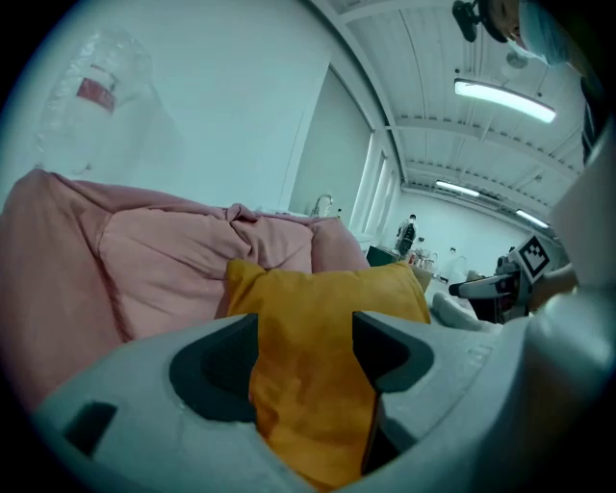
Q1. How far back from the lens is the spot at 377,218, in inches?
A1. 129.5 inches

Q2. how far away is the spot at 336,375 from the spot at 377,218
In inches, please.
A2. 143.6 inches

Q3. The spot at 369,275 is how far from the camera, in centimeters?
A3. 23.0 centimeters

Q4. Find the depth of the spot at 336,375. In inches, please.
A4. 5.0 inches

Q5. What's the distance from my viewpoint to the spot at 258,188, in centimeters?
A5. 85.4 centimeters

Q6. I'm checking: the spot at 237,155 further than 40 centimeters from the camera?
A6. yes

